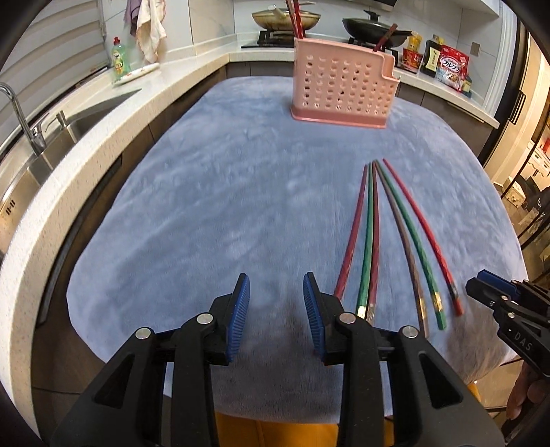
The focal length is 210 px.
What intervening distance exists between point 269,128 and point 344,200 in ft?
0.574

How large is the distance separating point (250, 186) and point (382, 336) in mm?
204

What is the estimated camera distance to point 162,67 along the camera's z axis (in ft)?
1.771

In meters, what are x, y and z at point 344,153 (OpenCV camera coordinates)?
(0.098, -0.100, 0.282)

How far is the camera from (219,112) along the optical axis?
13.88 inches

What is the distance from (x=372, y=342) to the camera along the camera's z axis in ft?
0.193

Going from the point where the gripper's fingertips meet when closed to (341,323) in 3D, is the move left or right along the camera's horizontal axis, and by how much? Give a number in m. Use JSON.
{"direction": "right", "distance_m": 0.025}

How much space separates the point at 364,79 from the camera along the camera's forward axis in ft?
0.867

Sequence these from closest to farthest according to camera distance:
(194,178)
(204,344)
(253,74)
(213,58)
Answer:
(204,344)
(194,178)
(213,58)
(253,74)

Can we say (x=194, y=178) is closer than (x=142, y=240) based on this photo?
No

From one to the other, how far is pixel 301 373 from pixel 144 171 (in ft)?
1.014

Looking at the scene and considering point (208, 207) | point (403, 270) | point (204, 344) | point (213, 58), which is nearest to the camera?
point (204, 344)

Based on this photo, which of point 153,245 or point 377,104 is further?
point 377,104

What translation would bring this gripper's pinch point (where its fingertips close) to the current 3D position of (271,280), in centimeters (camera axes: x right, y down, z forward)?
(-0.4, 1.4, 4.6)

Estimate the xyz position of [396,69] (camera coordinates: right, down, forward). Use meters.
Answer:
(0.478, -0.606, 0.566)

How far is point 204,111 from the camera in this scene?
1.183 feet

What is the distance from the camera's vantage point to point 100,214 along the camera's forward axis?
9.34 inches

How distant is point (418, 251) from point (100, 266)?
346 millimetres

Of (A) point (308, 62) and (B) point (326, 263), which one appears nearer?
(B) point (326, 263)

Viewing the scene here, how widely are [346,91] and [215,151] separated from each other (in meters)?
0.229

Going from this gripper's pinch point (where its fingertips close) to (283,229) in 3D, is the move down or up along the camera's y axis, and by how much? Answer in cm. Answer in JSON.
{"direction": "up", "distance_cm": 2.9}

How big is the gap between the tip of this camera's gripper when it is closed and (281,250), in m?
0.063

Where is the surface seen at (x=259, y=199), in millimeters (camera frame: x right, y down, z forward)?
(-18, -26, 227)

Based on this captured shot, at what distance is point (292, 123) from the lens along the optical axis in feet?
1.070

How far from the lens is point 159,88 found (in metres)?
0.343

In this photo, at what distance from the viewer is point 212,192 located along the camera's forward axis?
0.232m

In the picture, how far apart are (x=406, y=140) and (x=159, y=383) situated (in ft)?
1.493
